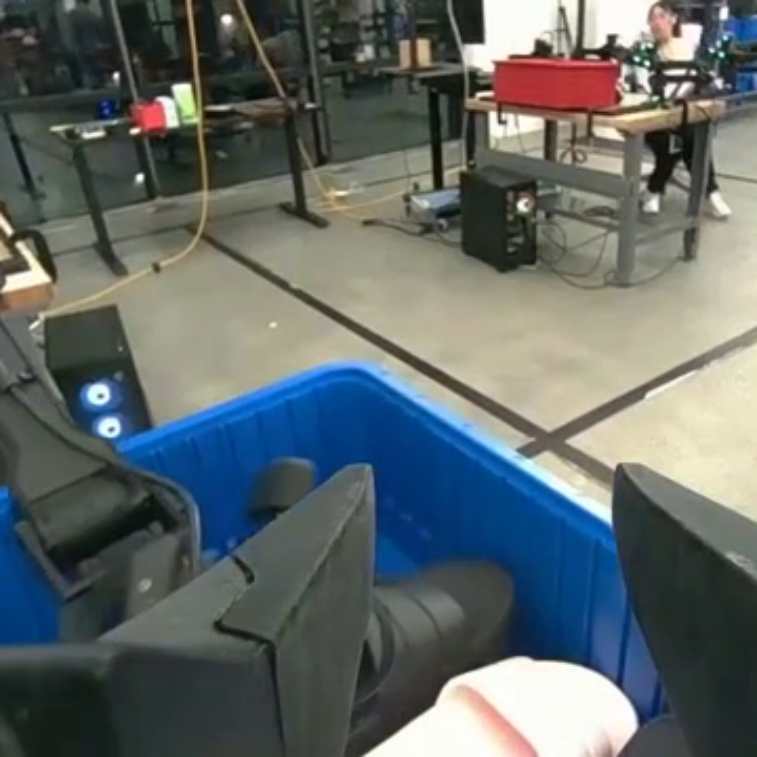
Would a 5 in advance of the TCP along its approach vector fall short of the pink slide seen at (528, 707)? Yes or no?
yes

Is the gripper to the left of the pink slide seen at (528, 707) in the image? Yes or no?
yes

